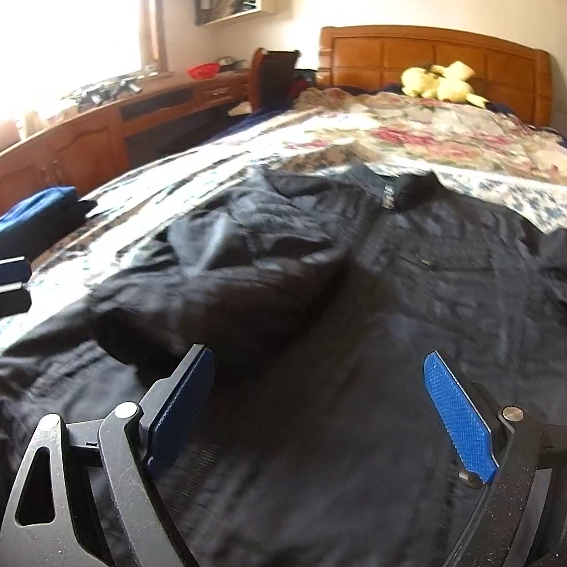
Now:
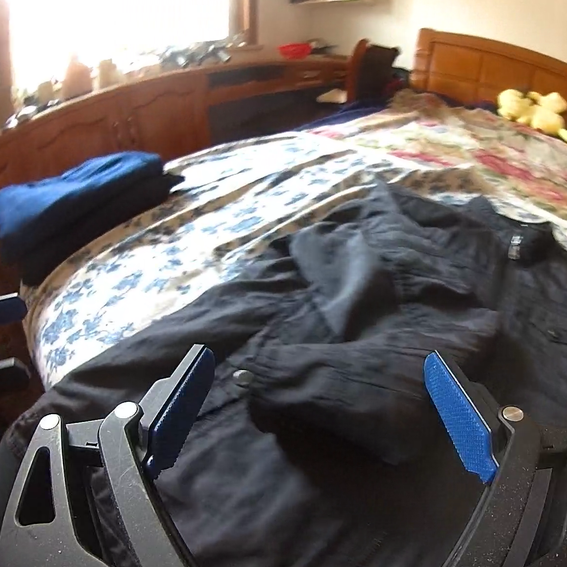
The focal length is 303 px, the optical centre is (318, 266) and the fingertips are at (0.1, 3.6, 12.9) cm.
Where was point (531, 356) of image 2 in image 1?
[396, 284]
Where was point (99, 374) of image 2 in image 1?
[19, 347]
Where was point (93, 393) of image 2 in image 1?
[17, 362]
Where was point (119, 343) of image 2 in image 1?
[35, 325]
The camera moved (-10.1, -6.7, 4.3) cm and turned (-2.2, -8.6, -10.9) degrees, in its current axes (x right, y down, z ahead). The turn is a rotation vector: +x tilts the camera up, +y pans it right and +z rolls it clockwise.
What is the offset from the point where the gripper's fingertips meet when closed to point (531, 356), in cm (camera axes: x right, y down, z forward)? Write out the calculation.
In image 1: (396, 284)
Lens distortion: too large to triangulate
Depth by eye ≈ 24.9 cm
Right of the camera ≈ 22.3 cm
Down from the camera ≈ 9.4 cm
From the fingertips = (right, down, depth) - fingertips = (22.3, 9.4, 24.9) - (0.1, 3.6, 12.9) = (22.2, 5.8, 12.0) cm
If I closed now, would that point be between the fingertips? no
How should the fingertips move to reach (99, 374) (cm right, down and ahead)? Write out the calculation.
In image 1: (19, 347)
Lens distortion: too large to triangulate
Depth by eye ≈ 18.1 cm
Right of the camera ≈ -17.3 cm
Down from the camera ≈ 8.5 cm
From the fingertips = (right, down, depth) - fingertips = (-17.3, 8.5, 18.1) - (0.1, 3.6, 12.9) = (-17.4, 4.9, 5.2) cm
If I closed now, would that point be between the fingertips? no
